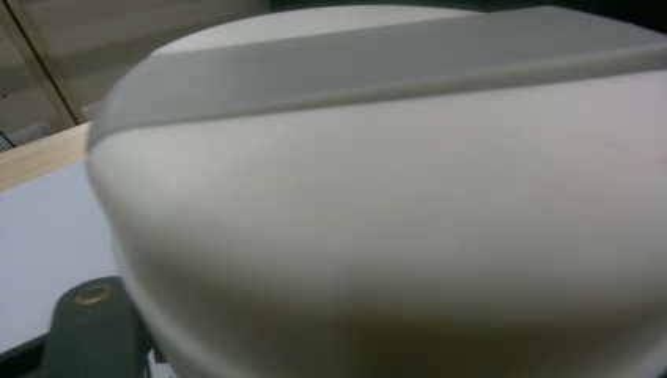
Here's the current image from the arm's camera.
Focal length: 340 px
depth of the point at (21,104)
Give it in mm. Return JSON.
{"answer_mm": 1054}
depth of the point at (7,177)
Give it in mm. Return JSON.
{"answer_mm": 278}
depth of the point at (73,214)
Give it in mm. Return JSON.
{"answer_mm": 212}
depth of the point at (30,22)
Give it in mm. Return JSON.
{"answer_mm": 986}
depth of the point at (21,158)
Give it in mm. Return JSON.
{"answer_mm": 297}
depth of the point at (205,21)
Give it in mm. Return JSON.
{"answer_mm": 1344}
